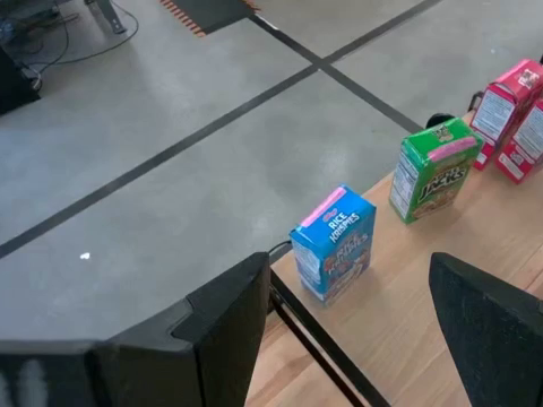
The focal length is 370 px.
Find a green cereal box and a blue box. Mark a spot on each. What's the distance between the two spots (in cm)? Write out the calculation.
Green cereal box: pixel (440, 150), depth ≈ 36.6 cm
Blue box: pixel (330, 236), depth ≈ 31.4 cm
Offset across the image ≈ 13.8 cm
Depth offset = 36.6 - 31.4 = 5.2 cm
Total distance = √(offset across the image² + depth offset²) = √(13.8² + 5.2²) = 14.7 cm
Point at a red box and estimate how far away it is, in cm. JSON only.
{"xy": [511, 95], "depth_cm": 40.2}
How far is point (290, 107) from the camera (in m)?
2.088
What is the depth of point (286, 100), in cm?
212.6
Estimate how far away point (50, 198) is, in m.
1.804
